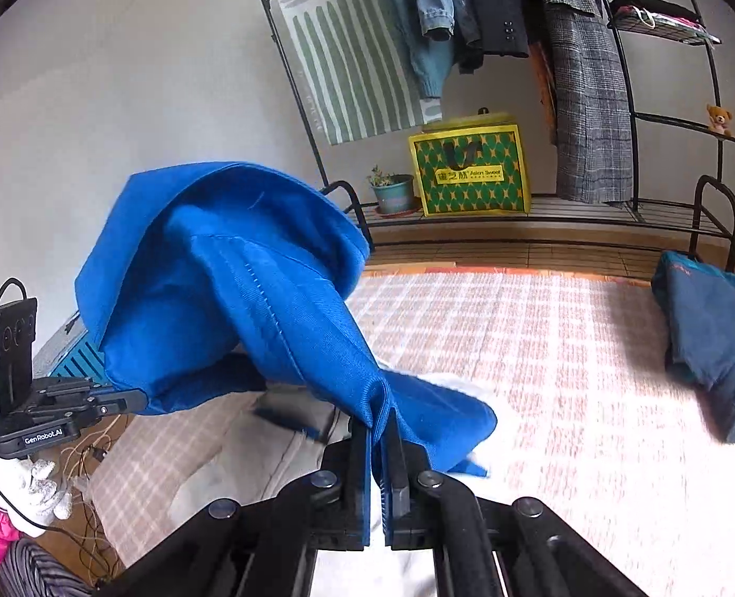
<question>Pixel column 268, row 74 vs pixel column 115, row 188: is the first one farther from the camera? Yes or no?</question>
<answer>No</answer>
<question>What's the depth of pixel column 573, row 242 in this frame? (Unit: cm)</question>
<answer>106.6</answer>
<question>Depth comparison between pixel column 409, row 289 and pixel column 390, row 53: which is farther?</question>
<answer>pixel column 390, row 53</answer>
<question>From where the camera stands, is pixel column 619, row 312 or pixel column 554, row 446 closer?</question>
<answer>pixel column 554, row 446</answer>
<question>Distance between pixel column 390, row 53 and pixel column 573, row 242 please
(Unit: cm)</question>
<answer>94.4</answer>
